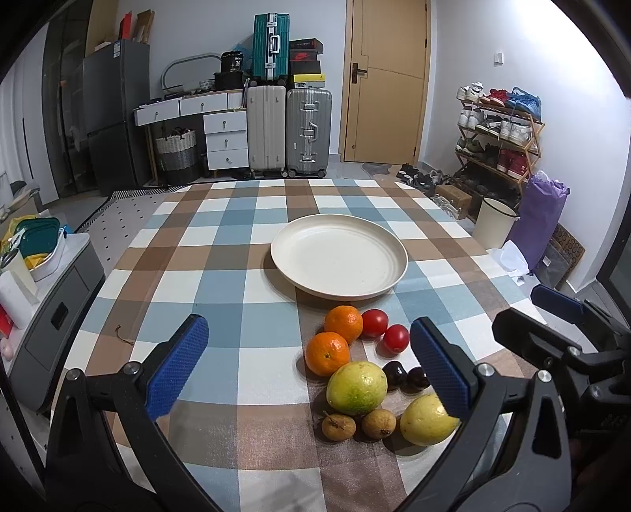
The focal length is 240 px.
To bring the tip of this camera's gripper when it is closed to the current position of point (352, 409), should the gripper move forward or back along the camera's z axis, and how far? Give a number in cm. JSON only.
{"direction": "forward", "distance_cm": 2.3}

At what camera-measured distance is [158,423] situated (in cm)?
14.5

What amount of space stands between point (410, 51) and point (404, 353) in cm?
273.3

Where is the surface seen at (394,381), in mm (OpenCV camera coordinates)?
(79, 123, 186)

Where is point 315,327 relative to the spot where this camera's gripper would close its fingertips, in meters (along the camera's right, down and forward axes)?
(0.008, 0.055, 0.130)

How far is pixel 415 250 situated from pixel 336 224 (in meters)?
0.145

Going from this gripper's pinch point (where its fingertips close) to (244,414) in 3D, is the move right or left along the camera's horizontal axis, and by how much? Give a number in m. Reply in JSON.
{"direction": "left", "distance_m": 0.057}

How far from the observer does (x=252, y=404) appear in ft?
0.592

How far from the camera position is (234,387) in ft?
0.632

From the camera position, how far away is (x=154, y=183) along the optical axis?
1.832 metres

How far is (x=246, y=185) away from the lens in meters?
0.596

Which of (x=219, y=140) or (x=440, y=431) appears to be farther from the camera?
(x=219, y=140)

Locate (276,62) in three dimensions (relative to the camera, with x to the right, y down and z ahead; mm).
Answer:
(-240, -1387, 1424)

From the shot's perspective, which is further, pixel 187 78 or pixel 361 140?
pixel 361 140

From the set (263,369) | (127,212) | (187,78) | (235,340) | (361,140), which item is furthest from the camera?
(361,140)

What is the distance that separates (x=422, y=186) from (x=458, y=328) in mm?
1764

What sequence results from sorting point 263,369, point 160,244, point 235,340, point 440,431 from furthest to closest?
point 160,244, point 235,340, point 263,369, point 440,431

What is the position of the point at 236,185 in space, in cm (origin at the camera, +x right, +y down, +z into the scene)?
(-18.7, -15.9, 59.8)

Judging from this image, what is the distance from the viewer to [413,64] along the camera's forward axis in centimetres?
179.2

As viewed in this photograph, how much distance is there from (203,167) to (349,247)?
1959 millimetres

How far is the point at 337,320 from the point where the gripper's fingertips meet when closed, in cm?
10.9

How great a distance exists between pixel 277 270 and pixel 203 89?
1.993m

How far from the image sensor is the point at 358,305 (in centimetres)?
28.8

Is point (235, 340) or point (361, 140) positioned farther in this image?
point (361, 140)

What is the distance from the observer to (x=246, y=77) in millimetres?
1531

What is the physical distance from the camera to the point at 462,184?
1.487 m

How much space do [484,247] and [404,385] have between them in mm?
1331
